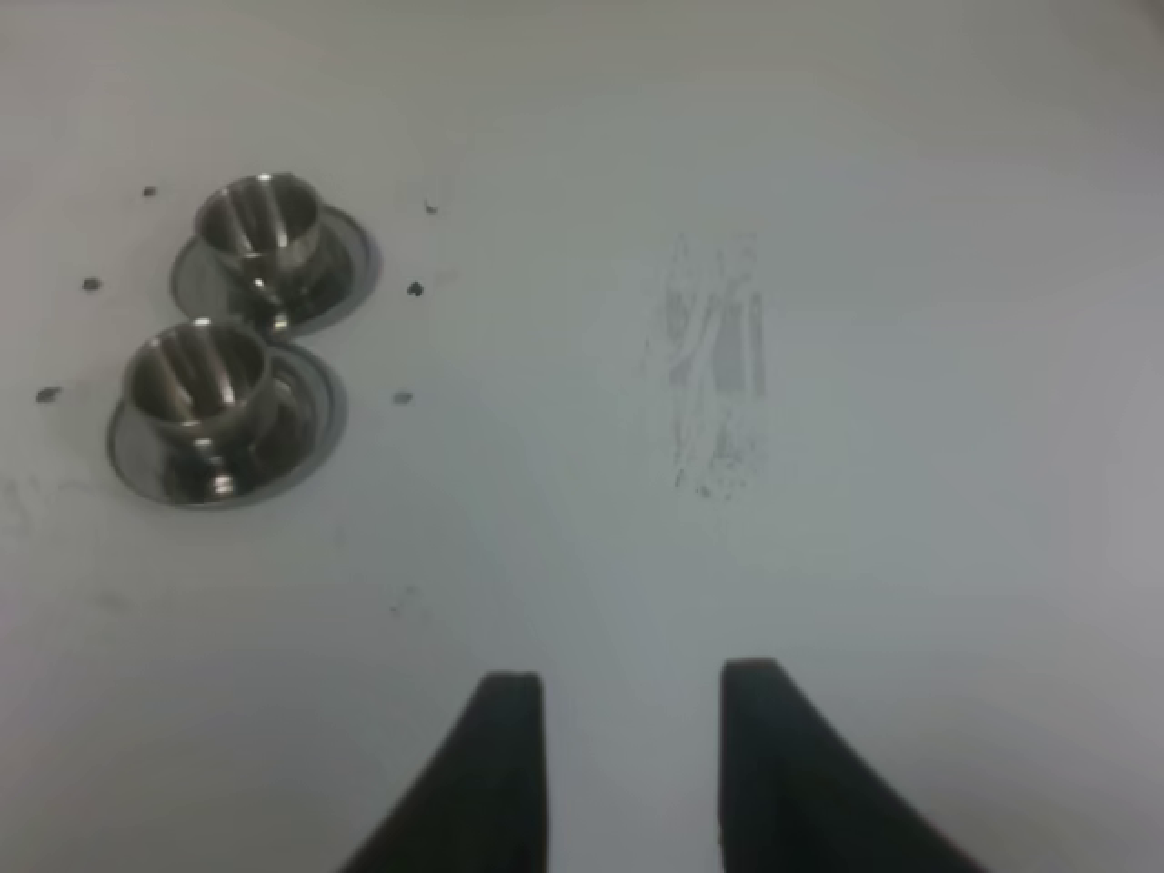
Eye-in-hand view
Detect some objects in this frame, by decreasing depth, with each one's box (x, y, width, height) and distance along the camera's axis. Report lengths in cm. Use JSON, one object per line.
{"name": "metal saucer", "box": [171, 206, 207, 134], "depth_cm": 53.3}
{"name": "metal cup", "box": [195, 173, 129, 133], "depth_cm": 52.5}
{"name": "metal saucer", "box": [107, 346, 239, 163], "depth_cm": 48.0}
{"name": "metal cup", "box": [124, 320, 154, 142], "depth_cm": 46.4}

